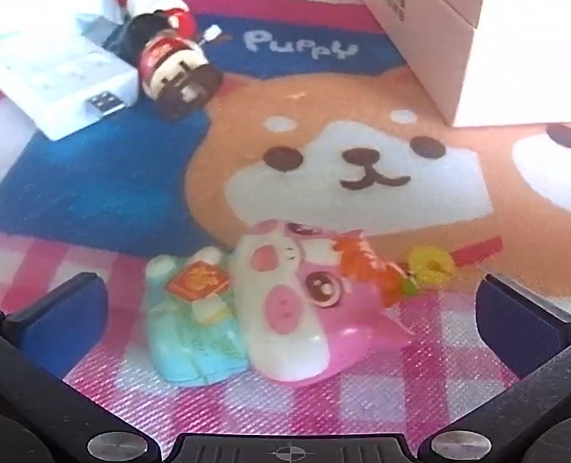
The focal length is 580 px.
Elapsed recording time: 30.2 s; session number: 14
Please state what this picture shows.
The picture shows a toy figurine lying between the jaws of a gripper on a colourful cloth decorated with a cartoon dog.
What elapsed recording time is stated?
The stated elapsed recording time is 30.2 s.
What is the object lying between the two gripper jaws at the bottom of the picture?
A pink and turquoise toy figurine
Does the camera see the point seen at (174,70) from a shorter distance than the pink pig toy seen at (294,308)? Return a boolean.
False
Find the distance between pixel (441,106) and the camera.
273 mm.
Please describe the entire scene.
A gripper with dark blue pads is positioned around a pink and turquoise figurine lying on its side on a cloth printed with a cartoon dog, a pink checked pattern and the word "Puppy". Behind it, a small figure with a brown head lies next to a white object at the upper left. A pale pink box-like object stands at the upper right.
